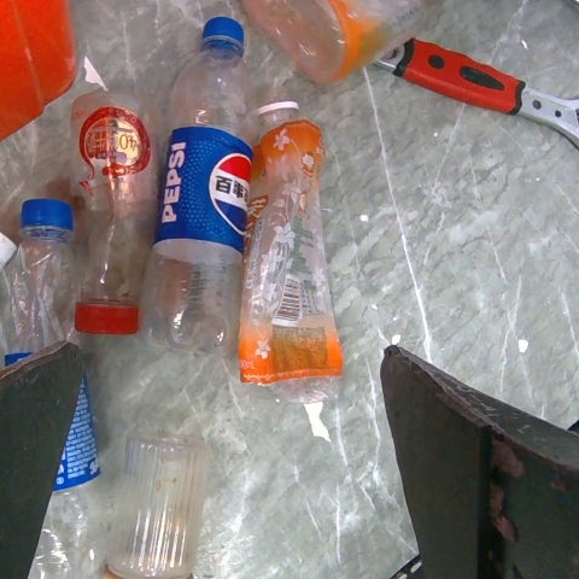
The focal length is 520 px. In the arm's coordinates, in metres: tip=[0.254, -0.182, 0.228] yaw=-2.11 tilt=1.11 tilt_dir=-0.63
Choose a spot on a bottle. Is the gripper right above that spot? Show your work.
Bottle: pixel (193, 272)
Where the gripper would land: (182, 382)
Offset right in the picture: about 0.001 m
Offset up in the picture: about 0.063 m
Picture right, in the arm's axes = (cos(yaw), sin(yaw)) = (cos(-2.11), sin(-2.11)) = (-0.513, -0.858)
Picture up, in the arm's axes = (-sin(yaw), cos(yaw)) = (0.858, -0.513)
Move = offset right * picture right + offset up * picture up = 0.001 * (-0.513, -0.858) + 0.063 * (0.858, -0.513) = (0.054, -0.033) m
New position = tip + move = (0.254, -0.182) + (0.054, -0.033) = (0.308, -0.215) m
Distance to move = sqrt(0.054^2 + (-0.033)^2) = 0.063 m
Lined up (within 0.02 m)? 0.063 >= 0.02, so no
